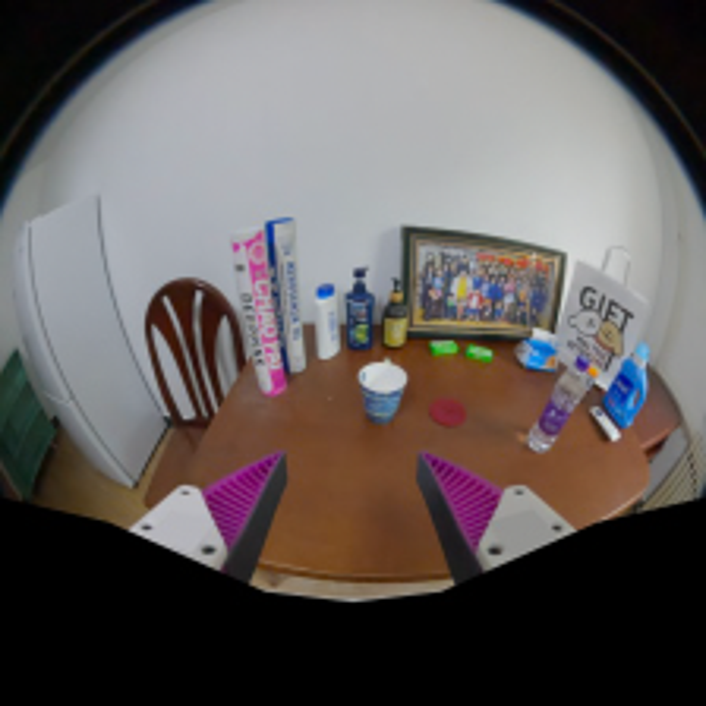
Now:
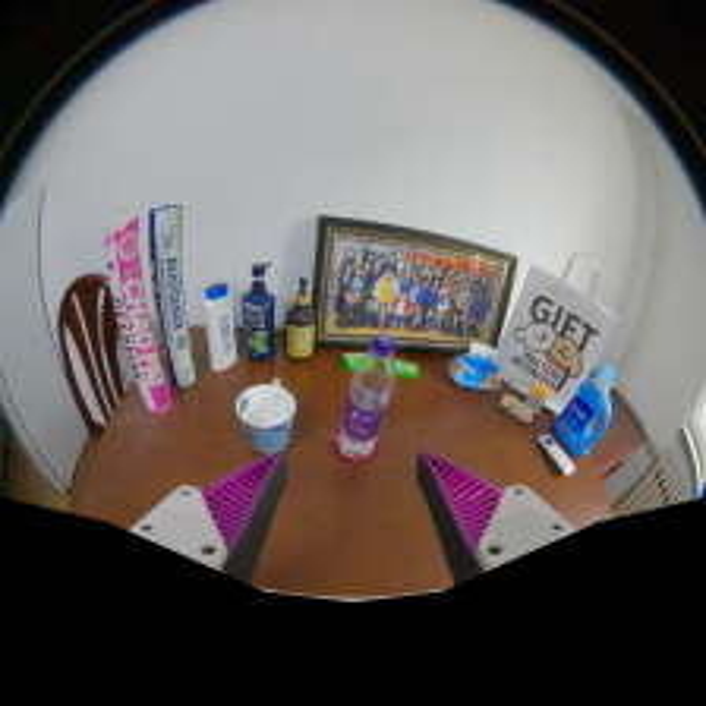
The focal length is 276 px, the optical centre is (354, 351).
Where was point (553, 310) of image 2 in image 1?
[597, 298]
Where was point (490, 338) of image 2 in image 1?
[548, 325]
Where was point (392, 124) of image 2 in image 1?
[451, 143]
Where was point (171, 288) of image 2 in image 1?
[290, 288]
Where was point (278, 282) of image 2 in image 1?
[373, 283]
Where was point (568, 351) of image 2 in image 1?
[612, 334]
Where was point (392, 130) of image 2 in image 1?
[452, 148]
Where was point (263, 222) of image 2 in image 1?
[353, 232]
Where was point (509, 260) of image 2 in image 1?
[559, 256]
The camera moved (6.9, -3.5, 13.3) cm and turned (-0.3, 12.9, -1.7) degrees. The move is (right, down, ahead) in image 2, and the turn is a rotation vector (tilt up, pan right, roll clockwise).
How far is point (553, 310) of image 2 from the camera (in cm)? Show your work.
Same point in image 1: (597, 298)
Lens distortion: too large to triangulate
Depth ≈ 58.8 cm
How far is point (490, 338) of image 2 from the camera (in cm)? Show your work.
Same point in image 1: (548, 325)
Lens distortion: too large to triangulate
Depth ≈ 83.2 cm
